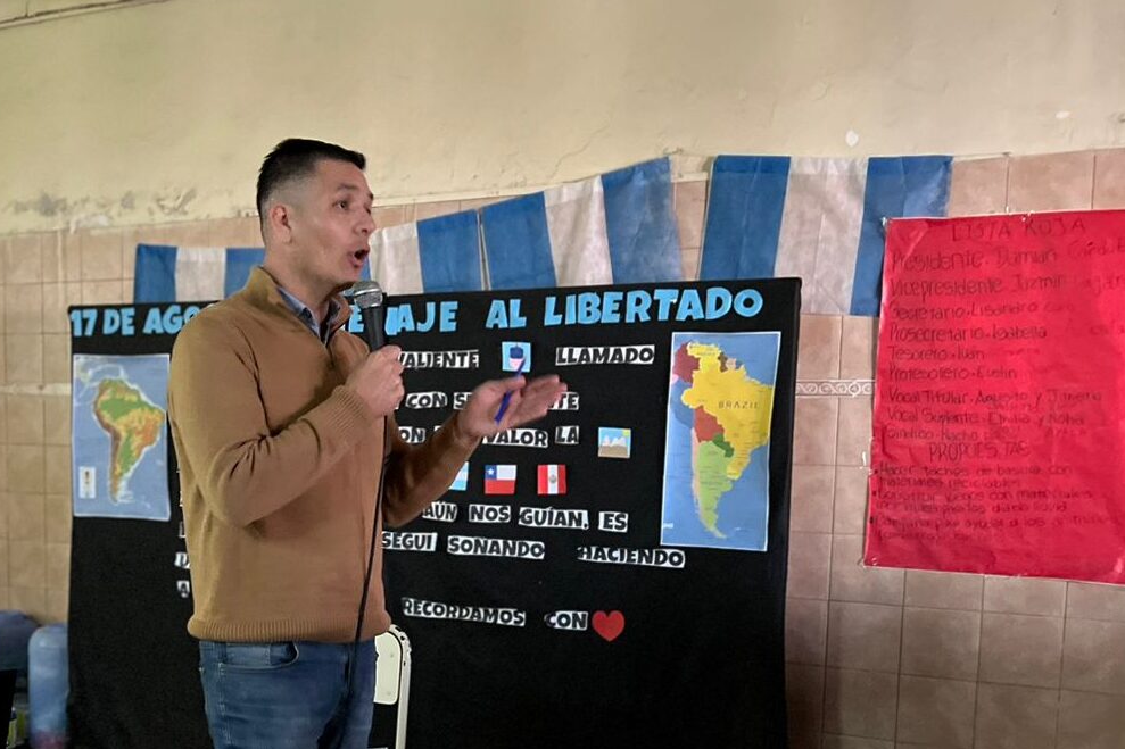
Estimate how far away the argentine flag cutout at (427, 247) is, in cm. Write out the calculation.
Endpoints: (371, 255), (482, 255)
Physical span ≈ 36.6 cm
Span in pixels = 482 - 371 = 111 px
Focal length ≈ 1140 px
Depth = focal length · physical span / span in pixels = 1140 · 36.6 / 111 = 375.9 cm
